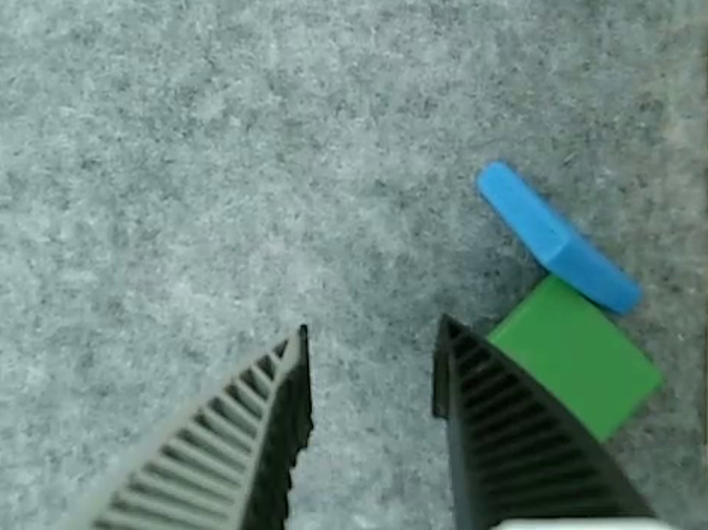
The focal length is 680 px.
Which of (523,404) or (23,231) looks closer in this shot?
(523,404)

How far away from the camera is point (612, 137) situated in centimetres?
17.1

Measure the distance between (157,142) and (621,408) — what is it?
0.129 m

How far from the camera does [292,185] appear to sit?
0.171 metres

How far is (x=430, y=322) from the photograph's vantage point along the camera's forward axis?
0.551 ft

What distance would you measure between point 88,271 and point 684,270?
0.148 meters

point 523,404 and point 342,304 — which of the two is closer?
point 523,404

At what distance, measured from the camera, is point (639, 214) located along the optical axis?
169 mm

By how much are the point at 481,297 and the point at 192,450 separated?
92 millimetres

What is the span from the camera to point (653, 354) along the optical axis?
166 millimetres

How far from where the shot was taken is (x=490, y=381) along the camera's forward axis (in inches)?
4.38

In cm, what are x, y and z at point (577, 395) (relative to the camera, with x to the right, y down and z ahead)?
(5.1, 3.0, 15.5)

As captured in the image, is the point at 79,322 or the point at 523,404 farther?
the point at 79,322

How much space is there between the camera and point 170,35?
175 millimetres

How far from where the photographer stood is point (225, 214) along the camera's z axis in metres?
0.171

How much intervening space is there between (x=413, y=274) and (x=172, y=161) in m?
0.066

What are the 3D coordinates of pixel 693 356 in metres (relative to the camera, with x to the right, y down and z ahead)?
(0.084, 0.023, 0.166)
